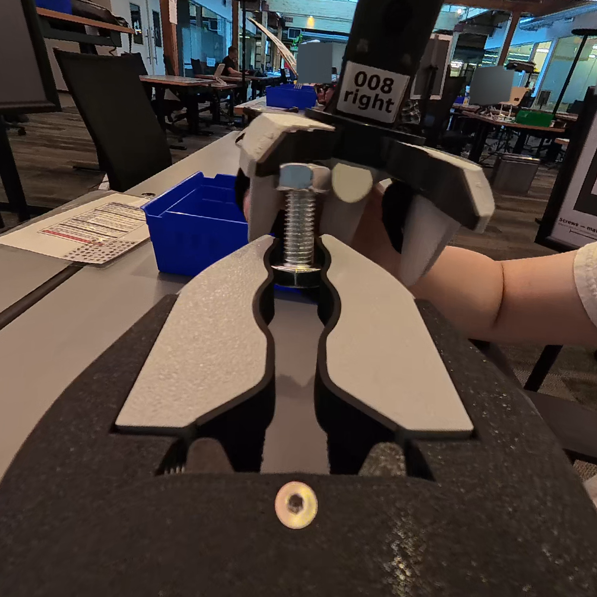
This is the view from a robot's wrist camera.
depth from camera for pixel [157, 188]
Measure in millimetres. 919 mm.
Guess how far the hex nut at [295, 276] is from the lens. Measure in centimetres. Around 10.8 cm.
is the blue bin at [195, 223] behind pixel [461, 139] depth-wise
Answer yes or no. no
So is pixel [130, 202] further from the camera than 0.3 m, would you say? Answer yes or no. yes
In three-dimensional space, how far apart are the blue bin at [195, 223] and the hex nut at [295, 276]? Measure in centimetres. Best guess: 37.7 cm.
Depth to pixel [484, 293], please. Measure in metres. It's 0.368 m away.
